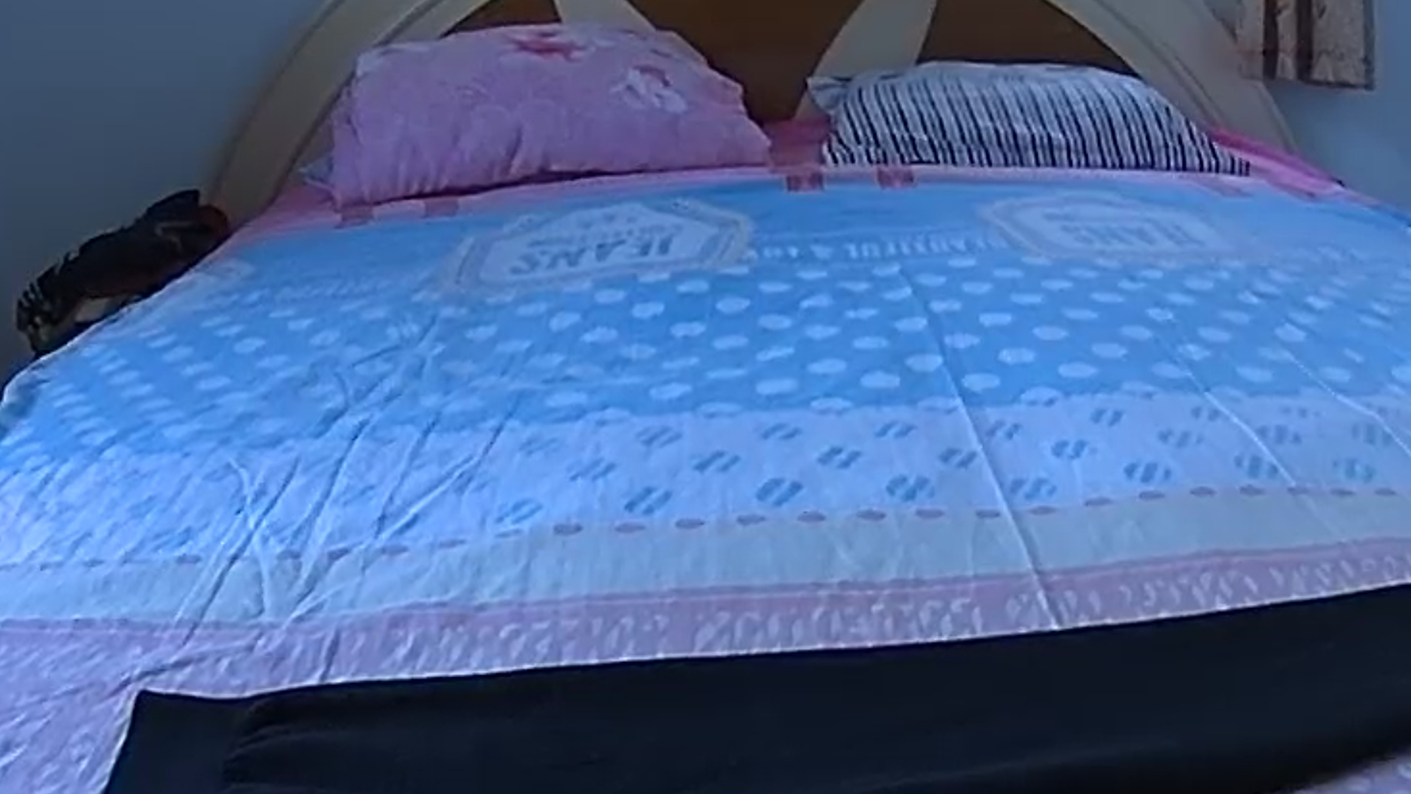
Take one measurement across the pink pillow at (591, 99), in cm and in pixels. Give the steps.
Real size ~ 57.1 cm
Edges: (333, 125), (737, 85)
Size in pixels = sqrt((737 - 333)**2 + (125 - 85)**2) = 406 px
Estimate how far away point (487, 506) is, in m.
0.673
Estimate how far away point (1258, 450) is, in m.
0.667
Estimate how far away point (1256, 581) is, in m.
0.537
